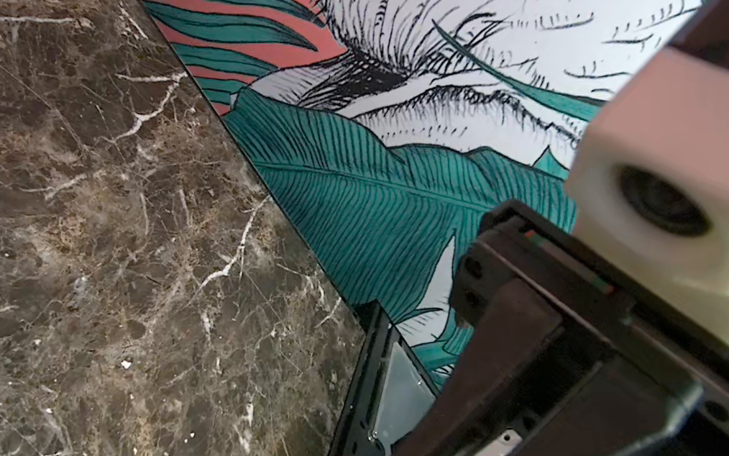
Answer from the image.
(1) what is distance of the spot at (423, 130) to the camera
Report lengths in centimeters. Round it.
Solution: 64 cm
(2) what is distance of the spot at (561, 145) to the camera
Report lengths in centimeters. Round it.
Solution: 62 cm
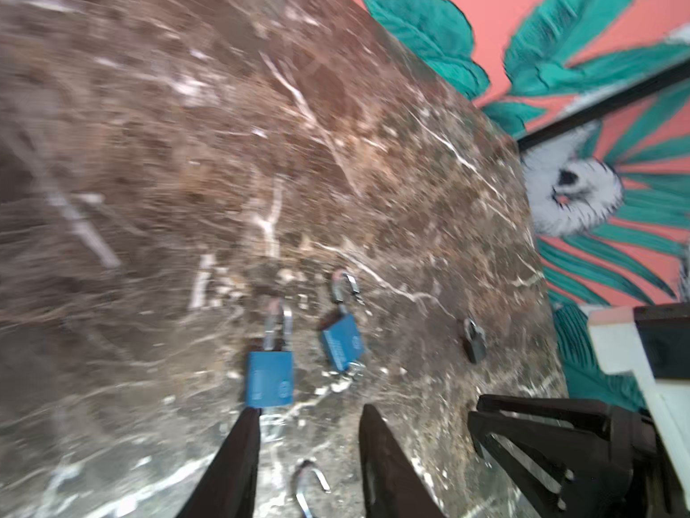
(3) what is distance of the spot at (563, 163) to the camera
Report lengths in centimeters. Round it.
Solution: 74 cm
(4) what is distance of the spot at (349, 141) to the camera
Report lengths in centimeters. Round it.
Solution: 34 cm
